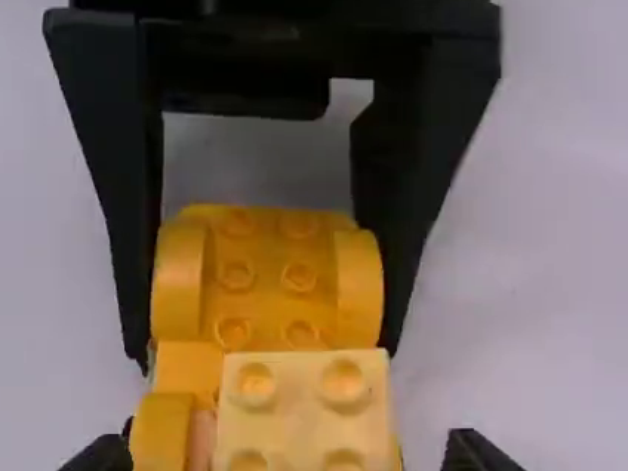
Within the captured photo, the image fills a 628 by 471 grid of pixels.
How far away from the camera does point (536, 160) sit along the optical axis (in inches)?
8.38

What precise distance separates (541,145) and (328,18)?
0.122m

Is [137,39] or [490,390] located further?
[490,390]

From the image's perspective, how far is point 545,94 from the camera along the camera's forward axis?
0.234 m

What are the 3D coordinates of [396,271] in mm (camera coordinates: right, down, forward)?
(20, 9, 144)

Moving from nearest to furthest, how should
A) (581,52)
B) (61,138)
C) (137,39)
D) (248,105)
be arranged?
(137,39), (248,105), (61,138), (581,52)

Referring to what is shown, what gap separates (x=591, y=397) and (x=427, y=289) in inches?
2.12

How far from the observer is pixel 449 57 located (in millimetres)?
131

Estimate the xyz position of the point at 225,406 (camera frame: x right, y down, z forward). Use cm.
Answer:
(-1.7, 3.2, 10.8)

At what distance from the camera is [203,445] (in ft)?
0.393

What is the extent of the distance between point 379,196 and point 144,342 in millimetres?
70

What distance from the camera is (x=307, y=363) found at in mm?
112

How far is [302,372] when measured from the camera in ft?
0.365

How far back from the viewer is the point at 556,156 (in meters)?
0.215

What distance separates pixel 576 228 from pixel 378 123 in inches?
3.38

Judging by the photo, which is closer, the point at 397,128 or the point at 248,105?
the point at 397,128

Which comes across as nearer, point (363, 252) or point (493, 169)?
point (363, 252)

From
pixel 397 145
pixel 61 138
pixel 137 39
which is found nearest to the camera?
pixel 137 39

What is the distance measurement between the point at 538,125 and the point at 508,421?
0.117 m

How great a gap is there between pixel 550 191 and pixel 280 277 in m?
0.110

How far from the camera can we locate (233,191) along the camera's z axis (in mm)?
193

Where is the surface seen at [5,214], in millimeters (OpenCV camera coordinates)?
(-98, -7, 179)

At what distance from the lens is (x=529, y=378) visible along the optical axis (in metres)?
0.165
